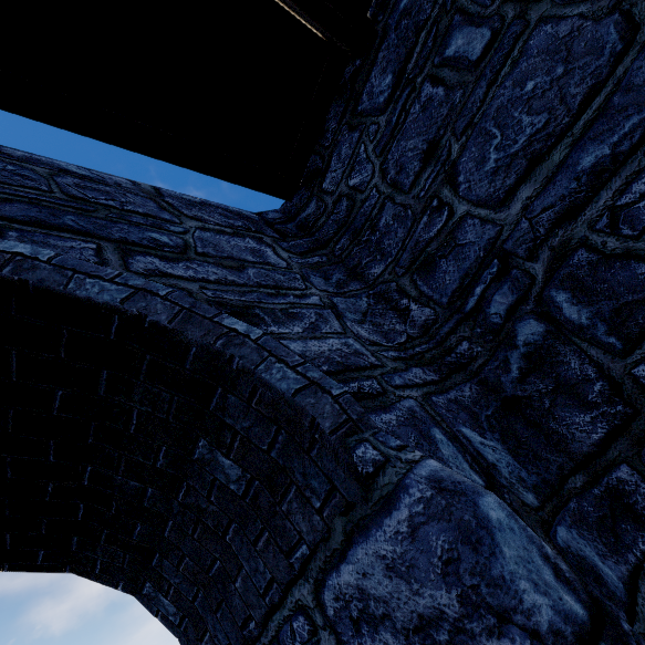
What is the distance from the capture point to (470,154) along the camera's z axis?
2.62 metres

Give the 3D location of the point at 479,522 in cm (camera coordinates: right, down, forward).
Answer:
(49, 63, 108)

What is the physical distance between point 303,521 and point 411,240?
2309mm

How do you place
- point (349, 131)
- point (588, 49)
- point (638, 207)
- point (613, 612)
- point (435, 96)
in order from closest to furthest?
point (613, 612)
point (638, 207)
point (588, 49)
point (435, 96)
point (349, 131)

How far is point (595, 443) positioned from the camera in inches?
78.8

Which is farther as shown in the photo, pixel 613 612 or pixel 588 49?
pixel 588 49

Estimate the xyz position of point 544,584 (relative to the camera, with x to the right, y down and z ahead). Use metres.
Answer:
(0.64, 0.75, 0.99)

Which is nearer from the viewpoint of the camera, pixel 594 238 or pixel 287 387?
pixel 287 387

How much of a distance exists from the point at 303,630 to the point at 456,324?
2.05 metres

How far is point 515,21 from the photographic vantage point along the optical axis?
2.41 metres

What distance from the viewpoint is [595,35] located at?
2.08m

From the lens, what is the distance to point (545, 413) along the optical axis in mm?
2173

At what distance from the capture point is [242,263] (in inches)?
105

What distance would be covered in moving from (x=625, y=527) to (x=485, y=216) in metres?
2.02

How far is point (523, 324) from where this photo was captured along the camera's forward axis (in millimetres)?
2341

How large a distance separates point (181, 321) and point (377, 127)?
106 inches

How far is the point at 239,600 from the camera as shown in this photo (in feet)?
6.00

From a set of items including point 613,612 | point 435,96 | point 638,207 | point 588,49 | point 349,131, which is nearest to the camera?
point 613,612

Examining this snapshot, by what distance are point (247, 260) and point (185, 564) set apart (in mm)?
2019

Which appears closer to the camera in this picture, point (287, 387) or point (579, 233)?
point (287, 387)

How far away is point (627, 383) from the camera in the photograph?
1.94m

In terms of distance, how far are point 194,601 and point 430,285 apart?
2.67 metres

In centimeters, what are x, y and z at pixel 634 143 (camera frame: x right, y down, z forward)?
(175, -101, 194)
